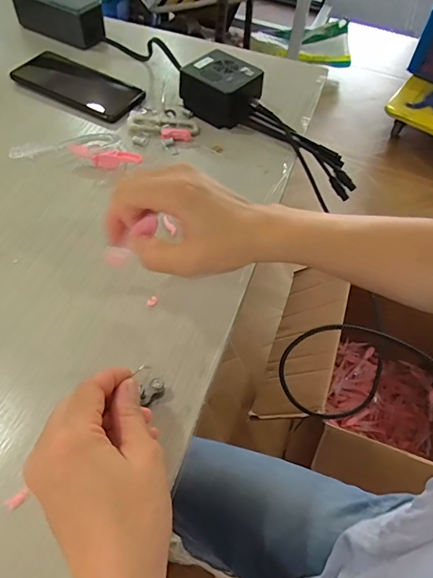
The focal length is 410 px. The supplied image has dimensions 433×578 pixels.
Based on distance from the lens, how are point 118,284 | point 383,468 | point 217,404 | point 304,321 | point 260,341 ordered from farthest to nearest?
point 260,341, point 217,404, point 304,321, point 383,468, point 118,284

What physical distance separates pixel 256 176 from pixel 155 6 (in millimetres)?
1253

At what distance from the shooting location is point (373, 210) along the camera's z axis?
1623 mm

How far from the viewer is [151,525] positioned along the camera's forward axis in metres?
0.191

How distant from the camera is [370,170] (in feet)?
5.500

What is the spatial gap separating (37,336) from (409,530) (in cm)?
31.3

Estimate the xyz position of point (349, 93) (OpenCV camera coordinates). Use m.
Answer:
(0.685, -1.005, 2.097)

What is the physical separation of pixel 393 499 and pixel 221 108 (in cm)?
47.7

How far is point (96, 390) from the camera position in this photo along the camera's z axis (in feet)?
0.750

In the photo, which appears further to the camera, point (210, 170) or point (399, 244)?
point (210, 170)

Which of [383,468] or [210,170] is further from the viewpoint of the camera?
[383,468]

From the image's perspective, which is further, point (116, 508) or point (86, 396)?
point (86, 396)

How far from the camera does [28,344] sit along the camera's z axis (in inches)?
12.70

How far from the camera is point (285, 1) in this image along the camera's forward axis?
2190 millimetres

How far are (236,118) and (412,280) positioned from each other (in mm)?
292

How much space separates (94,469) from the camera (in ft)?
0.630

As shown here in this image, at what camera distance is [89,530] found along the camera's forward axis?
18.0cm

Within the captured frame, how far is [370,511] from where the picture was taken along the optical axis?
16.99 inches

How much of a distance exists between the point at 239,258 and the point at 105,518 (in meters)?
0.168

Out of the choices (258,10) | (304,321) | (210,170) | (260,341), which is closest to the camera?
(210,170)

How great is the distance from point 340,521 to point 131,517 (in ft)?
1.059

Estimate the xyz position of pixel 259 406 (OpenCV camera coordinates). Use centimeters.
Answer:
(8.5, 23.5, 81.5)

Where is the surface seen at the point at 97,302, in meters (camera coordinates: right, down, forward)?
(-0.101, 0.011, 0.345)
